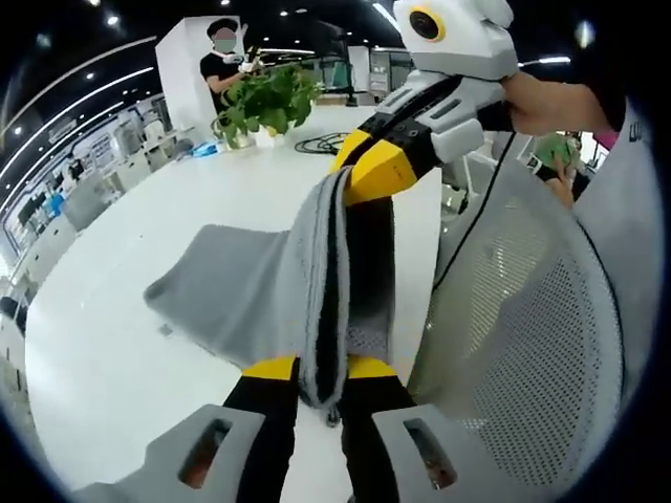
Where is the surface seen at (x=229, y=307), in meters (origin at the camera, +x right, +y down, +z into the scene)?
(-0.116, 0.061, 0.240)

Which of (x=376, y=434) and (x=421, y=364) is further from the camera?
(x=421, y=364)

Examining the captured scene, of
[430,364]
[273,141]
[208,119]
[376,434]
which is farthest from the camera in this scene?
[208,119]

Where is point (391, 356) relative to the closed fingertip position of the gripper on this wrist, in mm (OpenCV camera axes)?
(68, 52, 79)

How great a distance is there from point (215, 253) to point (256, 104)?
0.530 m

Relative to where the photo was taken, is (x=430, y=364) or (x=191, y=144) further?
(x=191, y=144)

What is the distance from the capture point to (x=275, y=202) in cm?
42.4

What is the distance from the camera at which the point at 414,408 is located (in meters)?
0.056

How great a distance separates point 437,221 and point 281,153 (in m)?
0.517

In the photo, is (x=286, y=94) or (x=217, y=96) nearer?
(x=286, y=94)

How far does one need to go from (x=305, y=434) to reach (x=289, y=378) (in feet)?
0.423

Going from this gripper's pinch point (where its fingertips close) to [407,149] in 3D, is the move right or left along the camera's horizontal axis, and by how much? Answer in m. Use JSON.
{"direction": "right", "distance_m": 0.045}

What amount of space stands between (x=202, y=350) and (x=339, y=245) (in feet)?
0.709

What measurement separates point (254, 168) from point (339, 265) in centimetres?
57.0

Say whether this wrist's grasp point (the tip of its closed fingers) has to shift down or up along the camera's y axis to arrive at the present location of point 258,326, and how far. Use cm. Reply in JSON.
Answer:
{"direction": "down", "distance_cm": 2.4}

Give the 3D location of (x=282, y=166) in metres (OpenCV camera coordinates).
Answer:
(-0.121, -0.242, 0.559)

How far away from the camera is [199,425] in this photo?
43mm

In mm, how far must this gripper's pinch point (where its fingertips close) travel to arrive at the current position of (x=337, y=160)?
117

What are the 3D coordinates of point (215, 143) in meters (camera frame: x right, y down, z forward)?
(-0.468, -0.472, 0.760)

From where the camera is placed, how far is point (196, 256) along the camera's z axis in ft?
0.993

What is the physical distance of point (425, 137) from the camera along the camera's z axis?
0.327 ft

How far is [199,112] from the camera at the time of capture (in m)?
2.138

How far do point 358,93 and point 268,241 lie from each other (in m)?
3.039

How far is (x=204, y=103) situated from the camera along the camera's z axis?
2116 millimetres

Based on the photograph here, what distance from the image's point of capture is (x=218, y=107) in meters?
1.147

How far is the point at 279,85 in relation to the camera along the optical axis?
52.0 cm

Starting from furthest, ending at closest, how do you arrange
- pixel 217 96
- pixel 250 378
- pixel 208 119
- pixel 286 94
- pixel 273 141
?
pixel 208 119, pixel 217 96, pixel 273 141, pixel 286 94, pixel 250 378
